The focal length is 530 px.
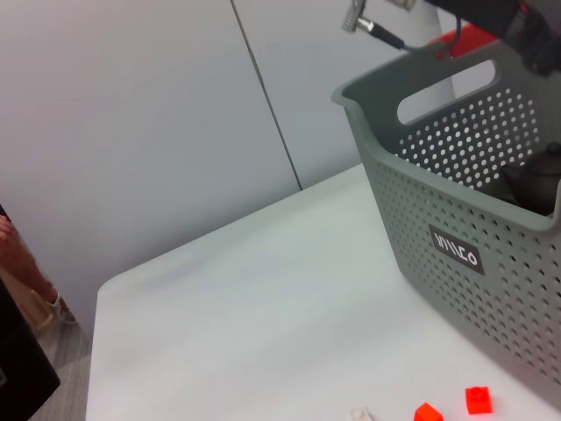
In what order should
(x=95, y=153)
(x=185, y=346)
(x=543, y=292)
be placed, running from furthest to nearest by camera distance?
(x=95, y=153)
(x=185, y=346)
(x=543, y=292)

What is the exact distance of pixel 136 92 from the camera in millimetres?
705

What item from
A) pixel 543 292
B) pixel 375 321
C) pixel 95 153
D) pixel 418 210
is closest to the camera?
pixel 543 292

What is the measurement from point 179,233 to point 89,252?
0.128 metres

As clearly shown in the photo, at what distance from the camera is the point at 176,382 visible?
505 millimetres

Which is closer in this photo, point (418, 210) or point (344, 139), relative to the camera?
point (418, 210)

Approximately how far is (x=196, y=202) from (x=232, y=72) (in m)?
0.194

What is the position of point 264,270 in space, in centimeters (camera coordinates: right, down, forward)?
(-2.5, 6.7, 62.2)

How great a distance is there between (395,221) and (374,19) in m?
0.414

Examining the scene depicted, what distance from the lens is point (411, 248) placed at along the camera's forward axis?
437 millimetres

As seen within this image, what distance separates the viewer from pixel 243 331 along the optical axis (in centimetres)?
53.4

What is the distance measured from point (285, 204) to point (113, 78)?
0.283 meters

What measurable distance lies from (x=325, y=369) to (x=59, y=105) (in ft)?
1.588

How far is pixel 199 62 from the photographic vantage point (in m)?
0.712

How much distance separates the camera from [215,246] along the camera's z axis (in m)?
0.720

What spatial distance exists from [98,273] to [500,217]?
645mm

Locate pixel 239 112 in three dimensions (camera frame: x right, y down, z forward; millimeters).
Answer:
(-65, -143, 752)

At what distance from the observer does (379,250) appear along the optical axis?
22.58 inches

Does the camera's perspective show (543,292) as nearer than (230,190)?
Yes

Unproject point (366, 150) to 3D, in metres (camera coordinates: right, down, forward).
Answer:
(0.065, -0.051, 0.426)

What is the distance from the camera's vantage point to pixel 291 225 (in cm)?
69.5

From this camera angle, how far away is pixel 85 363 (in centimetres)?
195.8

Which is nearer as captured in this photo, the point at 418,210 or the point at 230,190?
the point at 418,210
